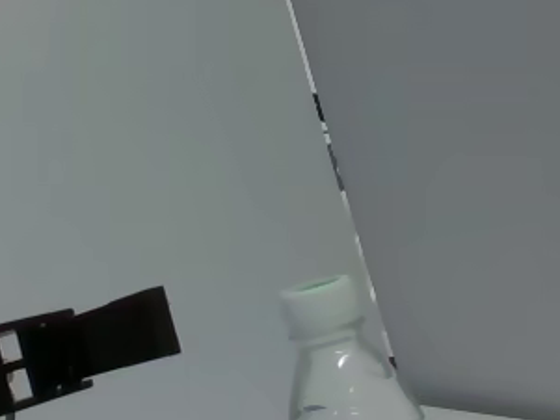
From the camera, point column 272, row 372 is more distant than point column 527, row 335 by 13 centimetres.
When point column 265, row 78 and point column 520, row 251 are compared by distance to the camera, the closer is point column 520, row 251.
Going straight from point column 183, row 335 to point column 527, row 335 covers 27 centimetres.
